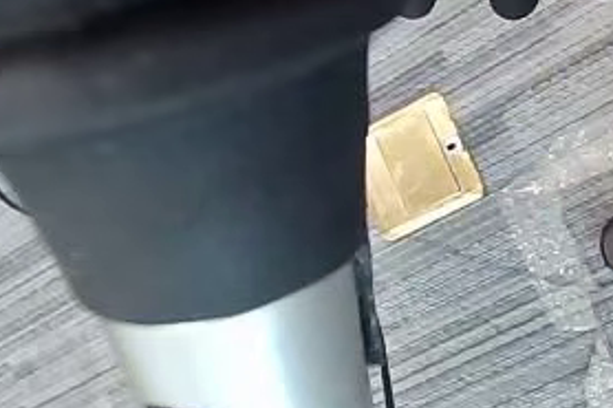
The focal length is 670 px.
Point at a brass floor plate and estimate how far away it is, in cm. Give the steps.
Position in the image: (422, 166)
Opposite edges: (386, 117), (437, 220)
Size in pixels = √((437 − 386)² + (220 − 117)²) = 115 px
True size ≈ 11.3 cm
Distance from the camera = focal length × true size ÷ size in pixels = 670 × 11.3 ÷ 115 = 65.8 cm
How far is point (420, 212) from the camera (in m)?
0.649
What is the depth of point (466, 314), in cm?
63.4
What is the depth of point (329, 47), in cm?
5.5
